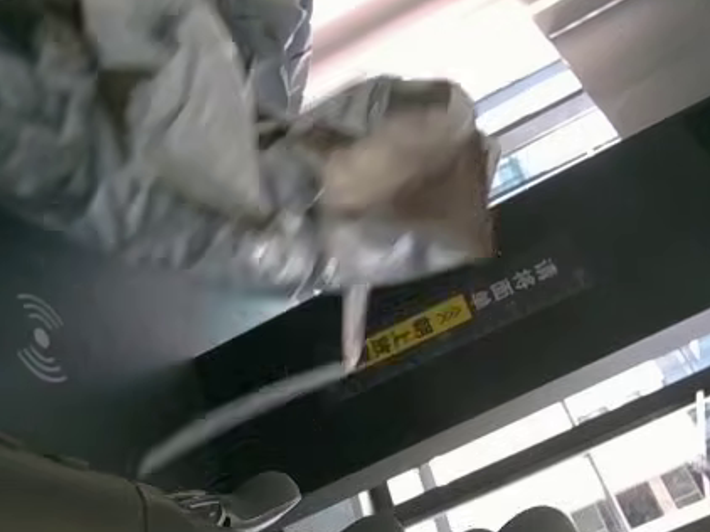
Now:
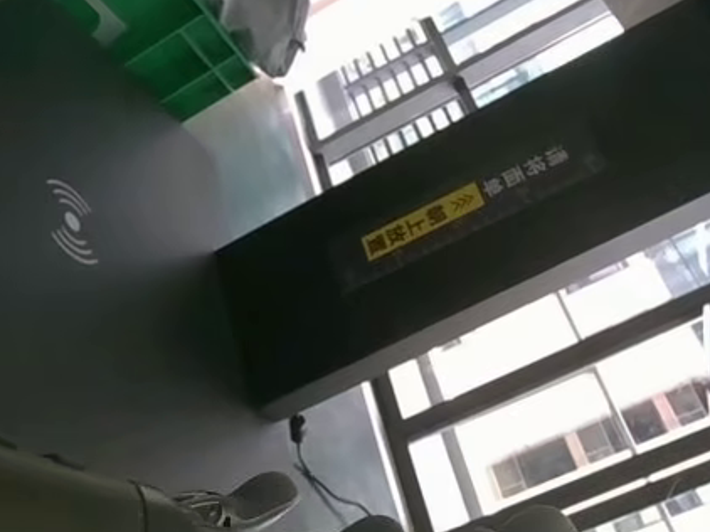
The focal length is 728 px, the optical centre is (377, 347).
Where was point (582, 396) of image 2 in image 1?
[577, 479]
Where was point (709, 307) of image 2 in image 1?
[702, 393]
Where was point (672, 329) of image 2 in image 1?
[666, 415]
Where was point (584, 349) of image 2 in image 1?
[578, 434]
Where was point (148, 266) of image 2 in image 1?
[123, 378]
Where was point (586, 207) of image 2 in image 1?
[579, 322]
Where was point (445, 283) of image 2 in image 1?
[433, 398]
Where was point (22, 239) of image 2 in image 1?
out of view
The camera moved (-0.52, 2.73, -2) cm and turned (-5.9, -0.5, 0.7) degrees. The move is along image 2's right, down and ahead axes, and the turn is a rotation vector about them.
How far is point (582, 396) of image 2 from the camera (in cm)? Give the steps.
Same point in image 1: (577, 479)
Lens distortion: small
With the camera's turn undone = (577, 479) rotated by (5.9, 0.5, -0.7) degrees = (582, 400)
Shift in y = 400 − 396 = 4 px, too small to triangulate
Estimated depth ≈ 329.5 cm
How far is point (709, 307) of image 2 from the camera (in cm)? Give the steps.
Same point in image 1: (702, 393)
Lens distortion: small
With the camera's turn undone = (702, 393) rotated by (5.9, 0.5, -0.7) degrees = (709, 314)
Shift in y = 314 − 307 = 7 px, too small to triangulate
Estimated depth ≈ 312.1 cm
